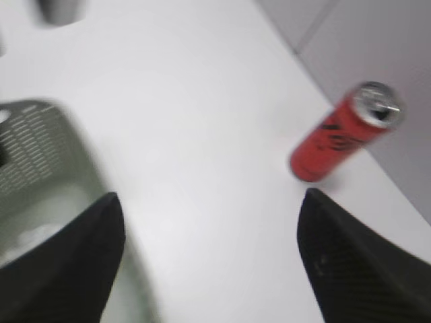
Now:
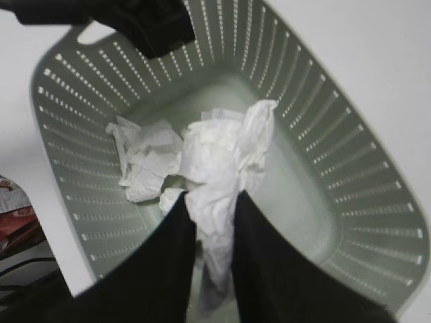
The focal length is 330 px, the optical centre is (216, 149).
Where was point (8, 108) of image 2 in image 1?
out of view
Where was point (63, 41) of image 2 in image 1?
out of view
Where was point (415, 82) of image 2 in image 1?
[235, 200]
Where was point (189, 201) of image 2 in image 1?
moved
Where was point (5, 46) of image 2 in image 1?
out of view
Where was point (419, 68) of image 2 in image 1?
[240, 188]
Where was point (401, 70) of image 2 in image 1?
[226, 190]
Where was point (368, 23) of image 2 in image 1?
[202, 149]
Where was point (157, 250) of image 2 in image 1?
on the gripper
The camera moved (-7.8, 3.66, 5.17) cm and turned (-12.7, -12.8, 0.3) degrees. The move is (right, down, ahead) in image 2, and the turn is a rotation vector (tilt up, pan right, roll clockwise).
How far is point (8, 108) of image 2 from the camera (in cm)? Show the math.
Match in image 1: out of view, so can't triangulate
Depth ≈ 32.8 cm
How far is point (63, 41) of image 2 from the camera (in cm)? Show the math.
Match in image 1: out of view, so can't triangulate
Depth ≈ 19.6 cm
